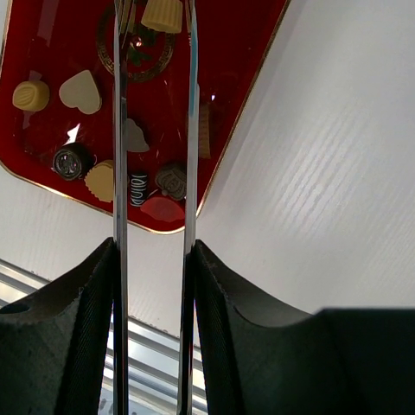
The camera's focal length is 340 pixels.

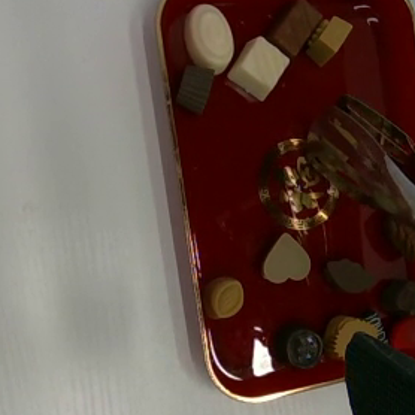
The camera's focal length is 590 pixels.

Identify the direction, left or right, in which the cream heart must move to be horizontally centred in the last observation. left
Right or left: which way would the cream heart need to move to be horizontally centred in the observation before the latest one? right
